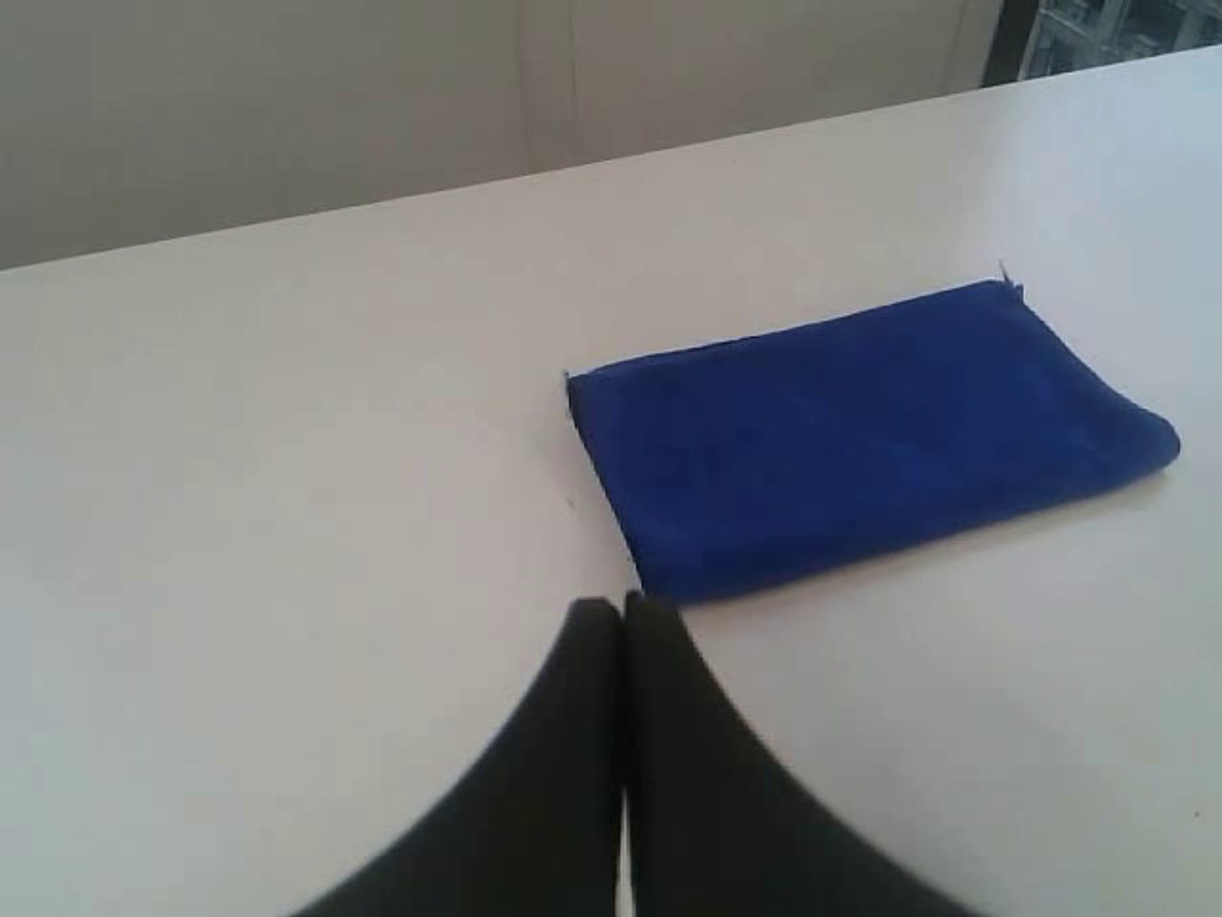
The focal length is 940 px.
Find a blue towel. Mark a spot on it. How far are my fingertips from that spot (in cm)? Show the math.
Where the fingertips would meet: at (620, 666), depth ≈ 12.0 cm
Blue towel: at (860, 430), depth ≈ 50.8 cm
Ahead = object depth - fingertip depth = 50.8 - 12.0 = 38.8 cm
Right of the fingertips ≈ 13.5 cm
Down from the fingertips ≈ -2.4 cm
Straight-line distance = √(ahead² + right² + down²) = √(38.8² + 13.5² + (-2.4)²) = 41.2 cm
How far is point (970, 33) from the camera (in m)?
1.170
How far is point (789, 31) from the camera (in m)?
1.053
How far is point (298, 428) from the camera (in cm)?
54.5
